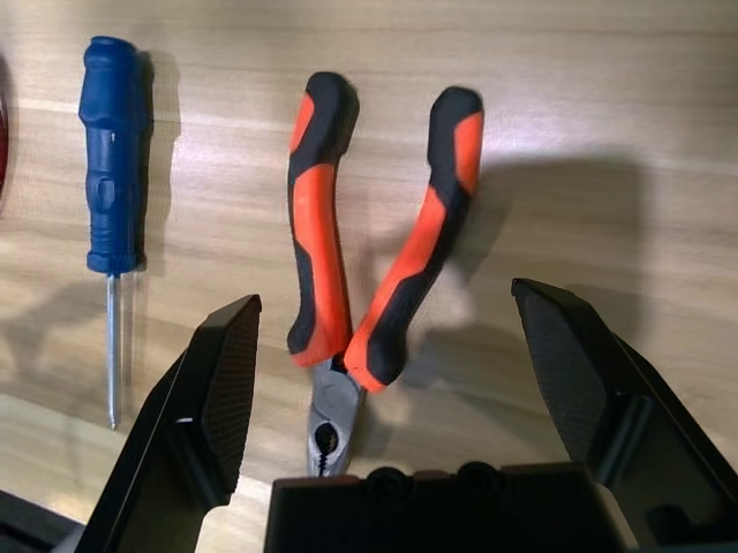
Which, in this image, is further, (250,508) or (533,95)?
(250,508)

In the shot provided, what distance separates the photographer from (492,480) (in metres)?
0.066

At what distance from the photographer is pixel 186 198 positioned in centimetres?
19.8

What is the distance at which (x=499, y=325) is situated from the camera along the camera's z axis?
161 mm

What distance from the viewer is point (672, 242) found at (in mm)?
141

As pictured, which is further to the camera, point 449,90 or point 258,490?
point 258,490

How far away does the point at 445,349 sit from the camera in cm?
16.8

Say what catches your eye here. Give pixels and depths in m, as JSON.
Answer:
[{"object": "pliers", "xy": [408, 263], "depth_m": 0.154}]

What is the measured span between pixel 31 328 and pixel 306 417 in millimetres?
165

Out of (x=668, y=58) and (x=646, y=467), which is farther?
(x=668, y=58)

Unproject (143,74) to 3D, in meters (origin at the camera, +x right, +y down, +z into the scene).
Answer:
(-0.097, -0.090, 0.198)

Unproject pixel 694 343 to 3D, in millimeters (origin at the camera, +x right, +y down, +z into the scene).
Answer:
(105, 21, 142)

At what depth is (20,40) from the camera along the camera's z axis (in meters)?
0.219

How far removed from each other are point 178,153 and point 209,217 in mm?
32

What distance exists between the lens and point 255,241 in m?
0.189

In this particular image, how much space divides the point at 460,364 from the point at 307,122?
0.103m

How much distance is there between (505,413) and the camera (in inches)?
6.44

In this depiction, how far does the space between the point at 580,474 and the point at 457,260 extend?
103 mm
